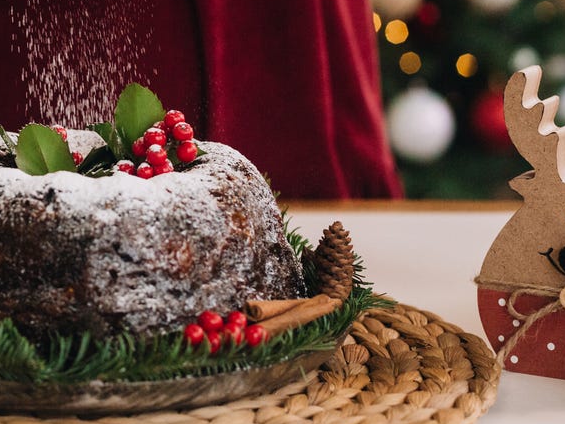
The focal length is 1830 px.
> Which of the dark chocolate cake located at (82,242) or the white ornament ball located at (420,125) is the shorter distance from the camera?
the dark chocolate cake
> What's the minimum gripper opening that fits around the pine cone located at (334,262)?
1.9 cm
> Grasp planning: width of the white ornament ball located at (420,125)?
7.0 cm
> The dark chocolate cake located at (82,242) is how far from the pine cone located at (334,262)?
14.1 cm
